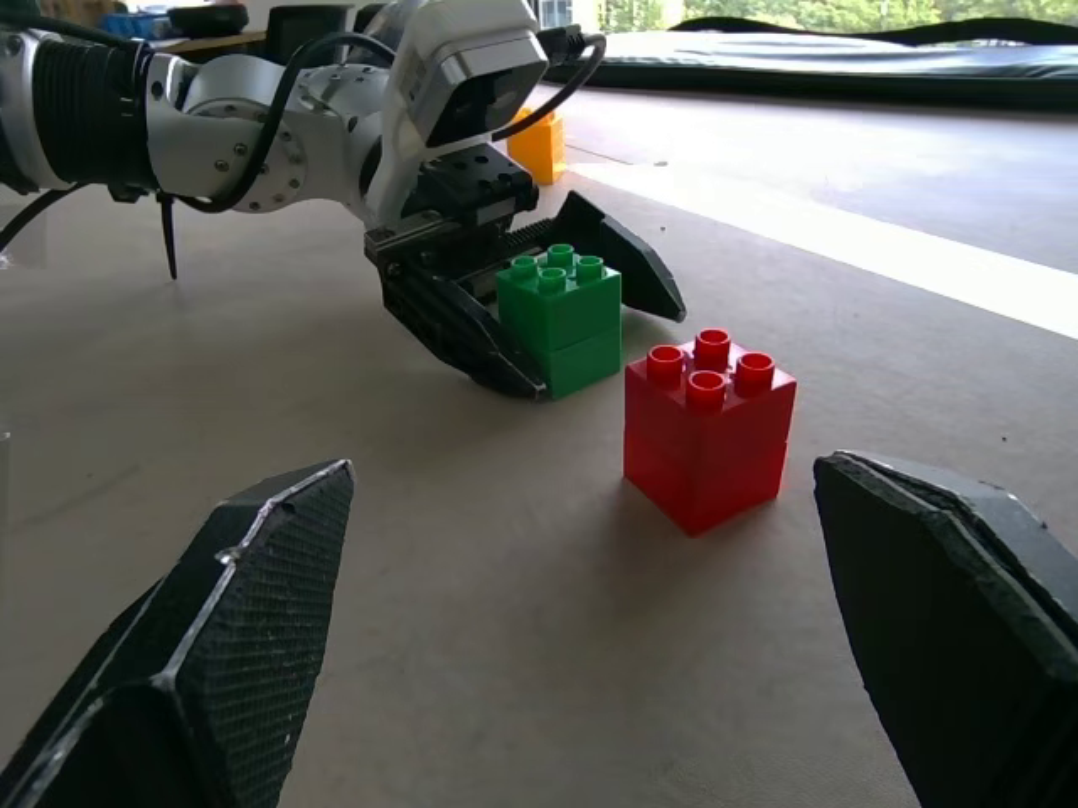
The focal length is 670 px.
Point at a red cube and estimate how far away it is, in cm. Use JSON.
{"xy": [708, 430], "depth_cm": 15.7}
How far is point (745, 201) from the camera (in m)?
0.378
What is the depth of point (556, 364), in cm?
22.6
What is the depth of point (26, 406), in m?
0.246
